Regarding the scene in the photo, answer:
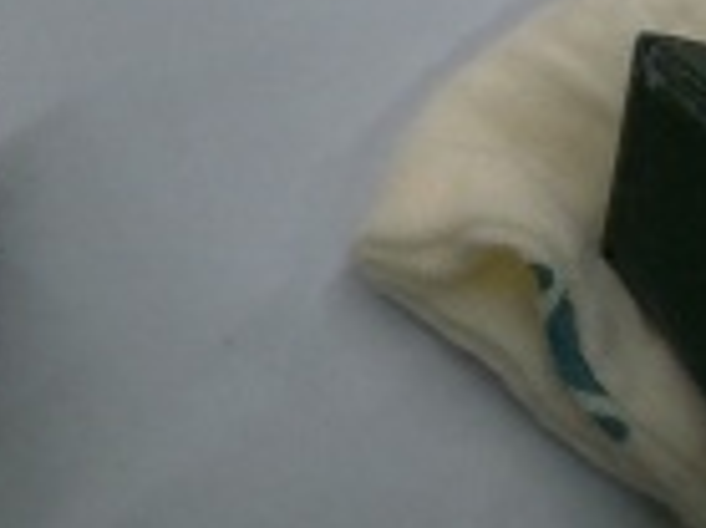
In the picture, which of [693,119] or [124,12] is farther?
[124,12]

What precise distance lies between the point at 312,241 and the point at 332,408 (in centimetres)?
1.7

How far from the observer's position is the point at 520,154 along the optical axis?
0.333 ft

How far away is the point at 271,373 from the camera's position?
10.4cm

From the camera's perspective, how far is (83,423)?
9.9cm

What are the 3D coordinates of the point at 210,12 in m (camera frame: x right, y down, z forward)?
(-0.016, -0.027, 0.117)

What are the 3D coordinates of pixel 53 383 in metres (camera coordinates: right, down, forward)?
(-0.028, 0.011, 0.100)

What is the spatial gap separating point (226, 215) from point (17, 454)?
0.030 metres

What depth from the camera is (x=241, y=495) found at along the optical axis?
0.099m

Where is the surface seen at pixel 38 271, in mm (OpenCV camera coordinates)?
(-30, 1, 104)

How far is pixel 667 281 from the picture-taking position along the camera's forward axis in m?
0.093

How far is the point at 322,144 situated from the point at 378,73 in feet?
0.035

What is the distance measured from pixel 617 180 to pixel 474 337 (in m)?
0.018

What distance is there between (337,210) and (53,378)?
0.032 meters

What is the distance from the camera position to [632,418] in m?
0.094

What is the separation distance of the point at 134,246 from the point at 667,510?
54 millimetres

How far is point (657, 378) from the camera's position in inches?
3.68

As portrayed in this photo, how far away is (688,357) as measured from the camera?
91 millimetres

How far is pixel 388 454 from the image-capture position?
0.103 meters

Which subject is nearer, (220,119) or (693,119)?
(693,119)
